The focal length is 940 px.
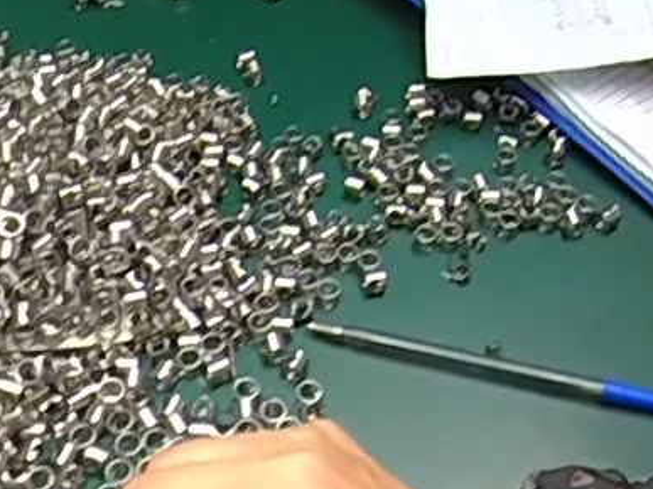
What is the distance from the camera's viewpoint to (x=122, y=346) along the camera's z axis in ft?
1.23

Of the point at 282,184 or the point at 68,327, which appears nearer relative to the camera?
the point at 68,327

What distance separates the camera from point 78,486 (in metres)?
0.34

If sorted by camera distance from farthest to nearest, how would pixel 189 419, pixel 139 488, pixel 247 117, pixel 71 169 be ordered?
pixel 247 117, pixel 71 169, pixel 189 419, pixel 139 488

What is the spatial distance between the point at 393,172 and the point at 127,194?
124mm

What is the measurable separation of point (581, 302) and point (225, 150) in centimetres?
18.0

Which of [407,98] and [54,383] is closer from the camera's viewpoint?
[54,383]

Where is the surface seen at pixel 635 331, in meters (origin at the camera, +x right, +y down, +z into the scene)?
(0.136, 0.038, 0.415)

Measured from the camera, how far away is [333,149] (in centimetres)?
46.1

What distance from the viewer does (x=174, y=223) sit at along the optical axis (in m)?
0.41

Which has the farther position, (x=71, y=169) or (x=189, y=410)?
(x=71, y=169)

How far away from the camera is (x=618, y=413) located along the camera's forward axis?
1.214 ft

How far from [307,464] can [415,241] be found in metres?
0.19

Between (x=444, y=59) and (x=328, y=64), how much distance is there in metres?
0.07

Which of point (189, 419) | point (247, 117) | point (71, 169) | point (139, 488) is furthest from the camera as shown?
point (247, 117)

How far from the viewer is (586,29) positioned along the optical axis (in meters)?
0.46

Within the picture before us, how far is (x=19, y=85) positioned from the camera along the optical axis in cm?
45.4

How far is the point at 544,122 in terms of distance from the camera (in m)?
0.47

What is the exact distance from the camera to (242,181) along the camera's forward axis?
1.457 ft

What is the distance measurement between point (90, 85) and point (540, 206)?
226 mm

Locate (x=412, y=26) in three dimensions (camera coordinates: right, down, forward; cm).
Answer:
(4.5, -11.5, 49.3)

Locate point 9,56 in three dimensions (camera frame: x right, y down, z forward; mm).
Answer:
(-168, -100, 497)

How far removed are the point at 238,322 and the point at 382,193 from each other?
0.325 ft
